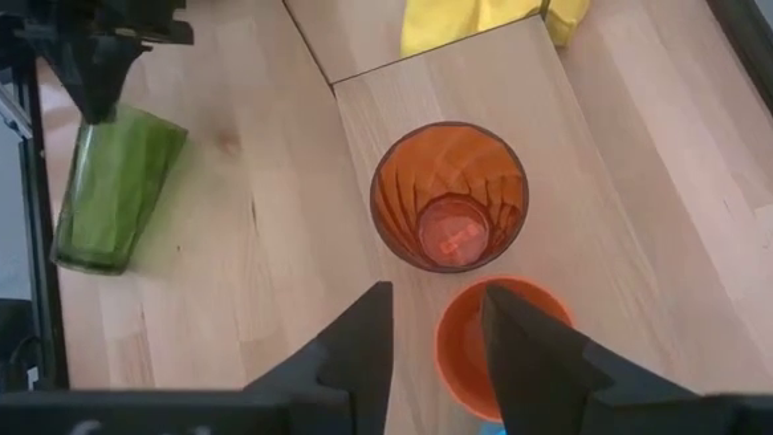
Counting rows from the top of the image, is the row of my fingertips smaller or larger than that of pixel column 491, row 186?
The row number is larger for the fingertips.
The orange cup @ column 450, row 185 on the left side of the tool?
nope
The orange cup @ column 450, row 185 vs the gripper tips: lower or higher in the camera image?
The orange cup @ column 450, row 185 is higher in the camera image.
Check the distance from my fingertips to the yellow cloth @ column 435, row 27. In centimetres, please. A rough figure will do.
Around 39cm to the yellow cloth @ column 435, row 27.
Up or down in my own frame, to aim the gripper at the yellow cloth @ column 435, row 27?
The gripper should go up.
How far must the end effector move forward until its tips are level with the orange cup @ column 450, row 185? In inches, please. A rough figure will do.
Looks like 9in.
